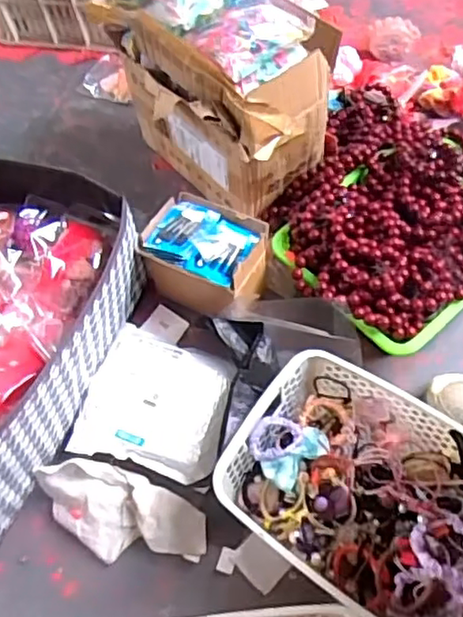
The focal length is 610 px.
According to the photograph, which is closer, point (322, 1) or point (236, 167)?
point (236, 167)

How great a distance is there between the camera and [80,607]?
66.4 cm

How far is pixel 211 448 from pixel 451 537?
26.4cm

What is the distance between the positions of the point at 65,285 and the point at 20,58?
0.712 meters

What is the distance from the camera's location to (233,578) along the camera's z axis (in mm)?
659

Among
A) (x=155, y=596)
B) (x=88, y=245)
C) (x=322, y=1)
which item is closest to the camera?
(x=155, y=596)

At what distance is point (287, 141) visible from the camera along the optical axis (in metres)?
0.761

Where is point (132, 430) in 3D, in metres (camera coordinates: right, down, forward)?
(-0.110, 0.135, 0.717)

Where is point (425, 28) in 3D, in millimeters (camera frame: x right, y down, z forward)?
(391, -565, 1152)

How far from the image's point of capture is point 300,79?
0.716 m

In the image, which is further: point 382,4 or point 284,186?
point 382,4

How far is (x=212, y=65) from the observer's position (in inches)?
26.82

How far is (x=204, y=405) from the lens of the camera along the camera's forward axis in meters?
0.730

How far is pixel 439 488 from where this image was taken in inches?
24.99

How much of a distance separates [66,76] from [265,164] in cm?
59.8

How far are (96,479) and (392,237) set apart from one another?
1.426 ft

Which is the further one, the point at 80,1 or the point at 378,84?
the point at 80,1

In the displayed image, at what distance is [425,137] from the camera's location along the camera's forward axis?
2.776 ft

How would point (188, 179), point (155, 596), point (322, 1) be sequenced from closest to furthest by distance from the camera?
point (155, 596) → point (188, 179) → point (322, 1)

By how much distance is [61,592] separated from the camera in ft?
2.208

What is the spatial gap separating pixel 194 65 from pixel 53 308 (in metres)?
0.329

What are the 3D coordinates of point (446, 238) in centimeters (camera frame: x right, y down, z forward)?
(26.9, -8.8, 74.4)

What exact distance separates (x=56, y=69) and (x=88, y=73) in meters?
0.072
